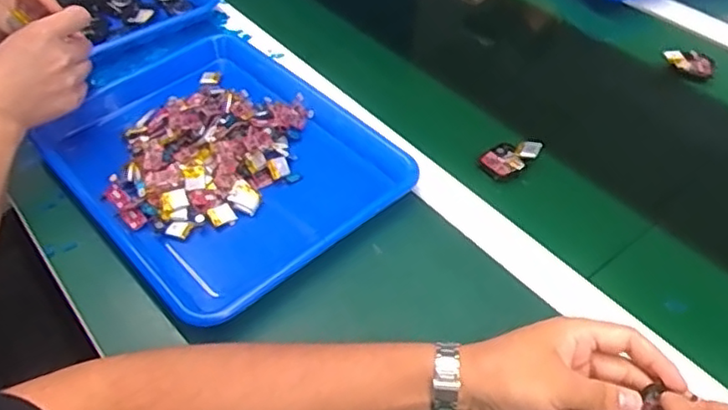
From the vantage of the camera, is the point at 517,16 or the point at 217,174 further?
the point at 517,16

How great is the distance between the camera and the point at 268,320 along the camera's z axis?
50.0 cm

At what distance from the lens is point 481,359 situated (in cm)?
40.3

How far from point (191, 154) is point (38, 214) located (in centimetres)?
14.7

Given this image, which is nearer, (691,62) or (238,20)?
(691,62)

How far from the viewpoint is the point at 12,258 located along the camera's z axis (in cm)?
72.1

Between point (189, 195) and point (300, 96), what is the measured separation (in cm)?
15.5

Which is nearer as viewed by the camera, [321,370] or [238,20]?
[321,370]

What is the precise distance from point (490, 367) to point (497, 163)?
0.25 m

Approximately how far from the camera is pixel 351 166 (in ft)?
2.02

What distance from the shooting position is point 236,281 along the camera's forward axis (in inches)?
20.89

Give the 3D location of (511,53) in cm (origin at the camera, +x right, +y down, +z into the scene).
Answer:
(34.2, -35.0, 147.4)

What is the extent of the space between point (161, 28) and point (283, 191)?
0.30 m

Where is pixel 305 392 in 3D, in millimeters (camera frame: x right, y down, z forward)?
(-37, 117, 398)

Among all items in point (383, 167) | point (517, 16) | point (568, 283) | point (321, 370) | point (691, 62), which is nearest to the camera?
point (321, 370)

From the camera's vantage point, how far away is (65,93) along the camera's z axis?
0.57 m

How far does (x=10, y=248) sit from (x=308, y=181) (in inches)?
14.86

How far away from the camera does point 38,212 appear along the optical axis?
22.77 inches

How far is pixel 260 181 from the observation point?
59.1cm

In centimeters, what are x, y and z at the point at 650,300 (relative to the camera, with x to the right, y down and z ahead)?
(23.1, 7.7, 51.4)

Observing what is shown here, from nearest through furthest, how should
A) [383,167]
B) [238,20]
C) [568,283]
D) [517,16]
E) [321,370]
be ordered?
1. [321,370]
2. [568,283]
3. [383,167]
4. [238,20]
5. [517,16]

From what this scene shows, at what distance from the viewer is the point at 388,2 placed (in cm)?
155.4

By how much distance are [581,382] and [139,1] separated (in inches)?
26.61
